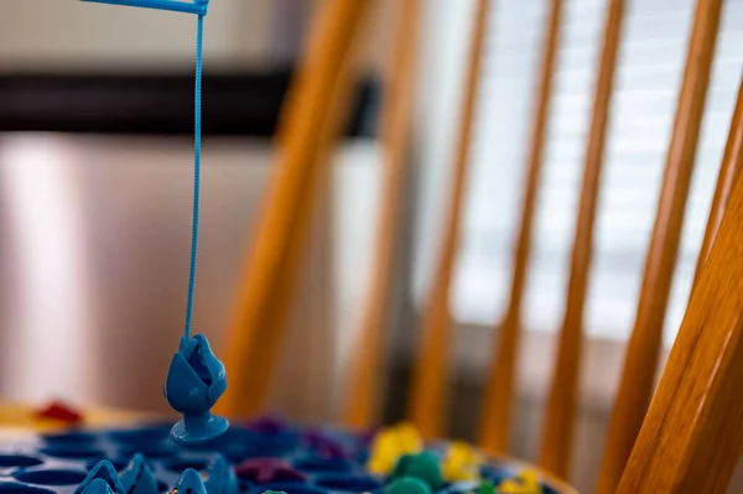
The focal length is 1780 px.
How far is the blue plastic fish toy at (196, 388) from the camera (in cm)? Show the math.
Endpoints: (195, 334), (198, 442)
True size ~ 3.6 cm
Size in pixels = sqrt((198 - 195)**2 + (442 - 334)**2) = 108 px
Depth = focal length * true size / size in pixels = 1780 * 3.6 / 108 = 59.3 cm
